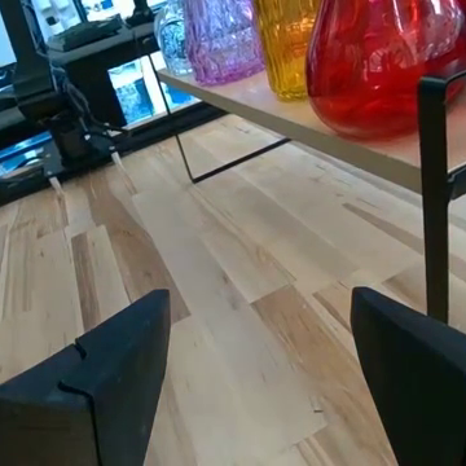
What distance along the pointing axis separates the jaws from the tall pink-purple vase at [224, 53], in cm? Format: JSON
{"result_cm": 26.2}
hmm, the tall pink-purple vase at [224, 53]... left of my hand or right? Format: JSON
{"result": "left"}
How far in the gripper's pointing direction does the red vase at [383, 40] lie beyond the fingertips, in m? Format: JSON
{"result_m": 0.081}
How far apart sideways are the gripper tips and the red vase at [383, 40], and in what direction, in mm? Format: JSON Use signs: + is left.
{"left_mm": -51}
